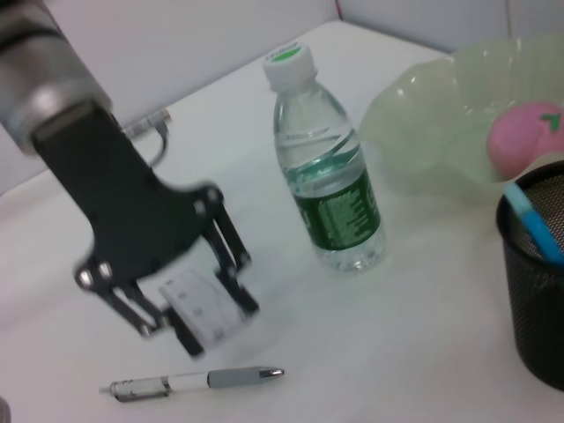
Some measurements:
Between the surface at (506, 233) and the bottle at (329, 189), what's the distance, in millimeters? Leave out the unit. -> 136
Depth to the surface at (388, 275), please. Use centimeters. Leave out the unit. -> 41.1
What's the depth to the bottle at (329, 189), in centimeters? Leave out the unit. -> 37.2
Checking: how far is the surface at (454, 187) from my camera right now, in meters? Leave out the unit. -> 0.423
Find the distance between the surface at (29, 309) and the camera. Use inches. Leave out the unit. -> 21.1
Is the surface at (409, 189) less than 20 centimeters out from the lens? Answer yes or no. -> No
